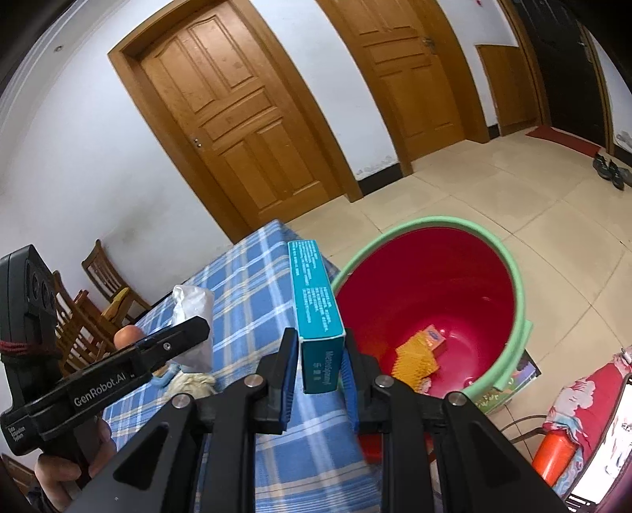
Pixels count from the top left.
Query: How much distance lies between point (444, 99) and point (274, 465), point to point? Measure in centimeters. Digits only.
Result: 236.3
Query: What is the Euclidean distance between point (250, 138) and point (495, 255)? Measure in centimeters. Digits only.
Result: 172.4
Query: Is the distance from the camera to point (250, 138) smaller than the distance from the camera to point (365, 480)?
Result: no
Query: How far back from the lens is point (446, 291)? Measure in centimeters. Digits only.
Result: 36.2
Query: Estimate the camera's range to point (495, 255). Measure in centimeters. Digits only.
Result: 22.0
Query: Depth estimate for point (274, 465), please. Measure in centimeters. Digits only.
Result: 15.4
Query: does point (444, 99) exceed 80 cm in distance from the camera
Result: yes
Query: What's the distance to point (217, 150) from the camera position? Measure in centimeters. Digits only.
Result: 149.6
